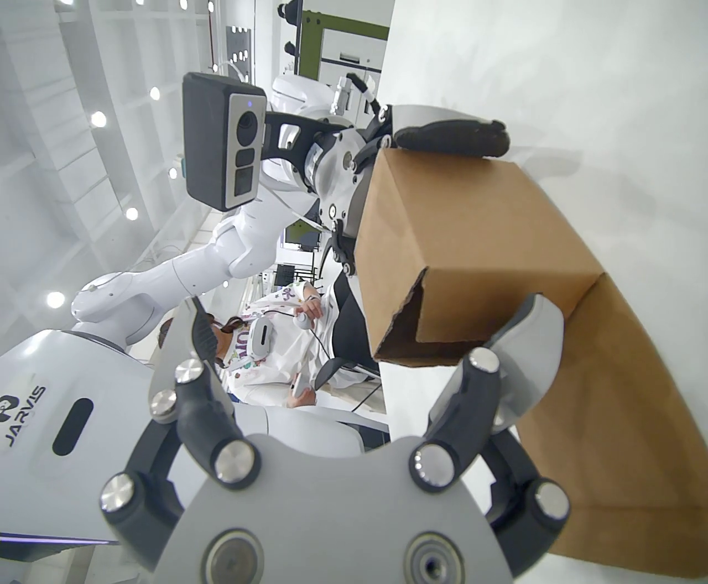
### Point (568, 43) closer than point (275, 297)?
Yes

### which of point (574, 269) and point (301, 450) does the camera see from farther away
Reply in plain English.
Point (301, 450), by depth.

### How far does point (527, 231) lie from the point of view of this shot? Roughly is fine. Reply in plain English.
Looks like 0.11 metres.

### Is point (74, 229) nearer the camera than point (591, 107), or is it the reverse? Reply in plain English.
It's point (591, 107).

